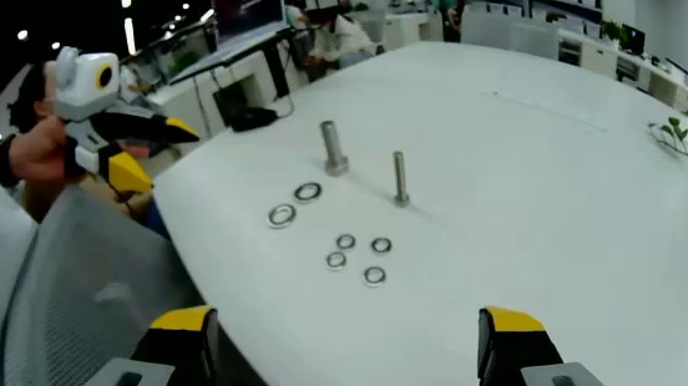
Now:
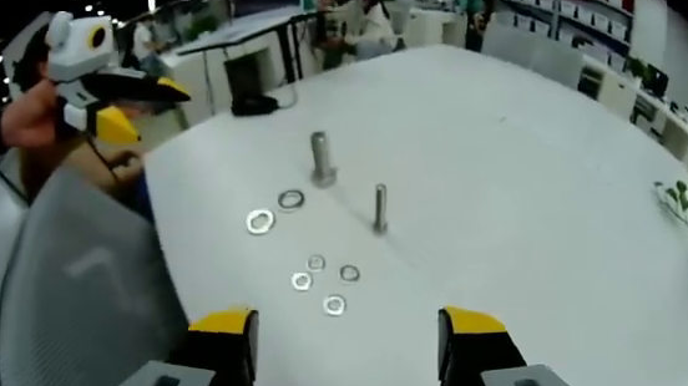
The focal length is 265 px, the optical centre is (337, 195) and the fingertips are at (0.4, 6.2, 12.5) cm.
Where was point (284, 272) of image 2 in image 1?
[315, 255]
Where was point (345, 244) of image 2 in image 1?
[371, 220]
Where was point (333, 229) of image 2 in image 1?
[356, 209]
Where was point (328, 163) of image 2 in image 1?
[339, 151]
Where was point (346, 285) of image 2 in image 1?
[381, 256]
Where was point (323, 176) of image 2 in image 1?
[336, 164]
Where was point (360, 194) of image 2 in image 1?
[376, 174]
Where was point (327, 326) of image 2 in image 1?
[367, 298]
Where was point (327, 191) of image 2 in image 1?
[342, 178]
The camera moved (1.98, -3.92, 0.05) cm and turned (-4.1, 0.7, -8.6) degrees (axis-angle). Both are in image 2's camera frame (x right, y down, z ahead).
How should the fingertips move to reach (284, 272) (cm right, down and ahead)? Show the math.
In image 1: (315, 255)
Lens distortion: small
With the camera's turn undone = (315, 255) rotated by (4.1, -0.7, 8.6) degrees = (305, 231)
Parallax in y = 231 - 272 = -41 px
Pixels from centre = 231 - 195 = 36 px
Depth = (focal length * move down - pixels from centre * move ahead) / parallax = (265 * (-3.92) - 36 * 0.05) / (-41) = (-1038.8 - 1.8) / (-41) = -1040.6 / (-41) = 25.4 cm
Right of the camera ~ -5.3 cm
Down from the camera ~ 7.7 cm
Offset = (right, down, depth) - fingertips = (-5.3, 7.7, 25.4) - (0.4, 6.2, 12.5) = (-5.7, 1.5, 12.9) cm
Between the fingers? no
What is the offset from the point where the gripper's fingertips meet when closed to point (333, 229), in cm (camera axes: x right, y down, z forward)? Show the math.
In image 1: (356, 209)
Lens distortion: small
With the camera's turn undone = (356, 209) rotated by (4.1, -0.7, 8.6) degrees = (352, 193)
Parallax in y = 193 - 229 = -36 px
Pixels from centre = 193 - 195 = -2 px
Depth = (focal length * move down - pixels from centre * move ahead) / parallax = (265 * (-3.92) - (-2) * 0.05) / (-36) = (-1038.8 - (-0.1)) / (-36) = -1038.7 / (-36) = 28.9 cm
Right of the camera = (x - centre x) * depth / focal length = (333 - 337) * 28.9 / 265 = -0.4 cm
Down from the camera = (y - centre y) * depth / focal length = (229 - 195) * 28.9 / 265 = 3.7 cm
Offset = (right, down, depth) - fingertips = (-0.4, 3.7, 28.9) - (0.4, 6.2, 12.5) = (-0.8, -2.5, 16.4) cm
Between the fingers? no
